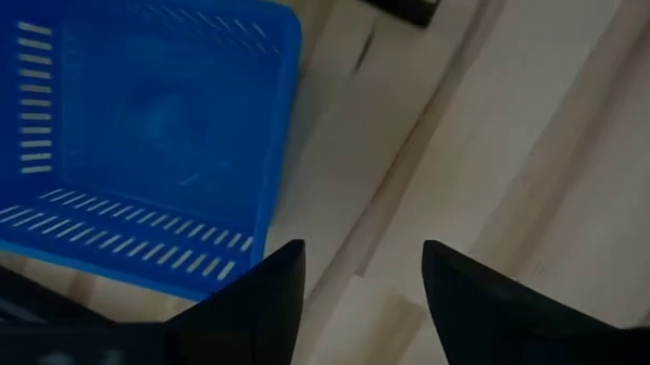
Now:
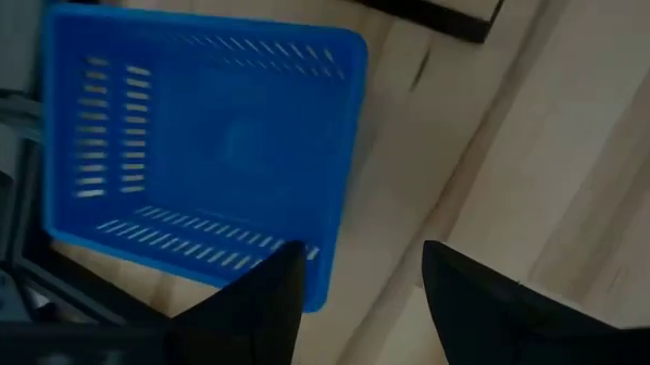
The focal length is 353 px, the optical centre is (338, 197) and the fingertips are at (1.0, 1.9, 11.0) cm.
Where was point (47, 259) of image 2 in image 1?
out of view
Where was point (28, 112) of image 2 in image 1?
out of view
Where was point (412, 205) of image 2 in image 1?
[355, 190]
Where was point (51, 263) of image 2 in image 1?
out of view
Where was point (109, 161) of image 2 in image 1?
[2, 137]
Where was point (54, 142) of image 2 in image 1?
out of view
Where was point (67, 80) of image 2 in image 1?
out of view
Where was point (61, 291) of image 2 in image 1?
out of view
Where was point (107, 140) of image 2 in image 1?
out of view
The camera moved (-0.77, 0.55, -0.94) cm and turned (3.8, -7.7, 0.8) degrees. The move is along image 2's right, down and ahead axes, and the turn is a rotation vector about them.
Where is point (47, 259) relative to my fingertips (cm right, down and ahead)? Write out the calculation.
Same point in image 1: out of view, so can't triangulate
Estimated depth: about 24.9 cm
Right of the camera: about -20.8 cm
Down from the camera: about 4.4 cm
Offset = (right, down, depth) - fingertips = (-20.8, 4.4, 24.9) - (1.0, 1.9, 11.0) = (-21.8, 2.5, 13.9) cm
Would the fingertips close on that exact spot? no
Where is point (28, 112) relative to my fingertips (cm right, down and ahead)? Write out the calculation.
Same point in image 1: out of view, so can't triangulate
Estimated depth: about 21.9 cm
Right of the camera: about -19.5 cm
Down from the camera: about -5.4 cm
Offset = (right, down, depth) - fingertips = (-19.5, -5.4, 21.9) - (1.0, 1.9, 11.0) = (-20.5, -7.3, 10.9) cm
Would the fingertips close on that exact spot? no
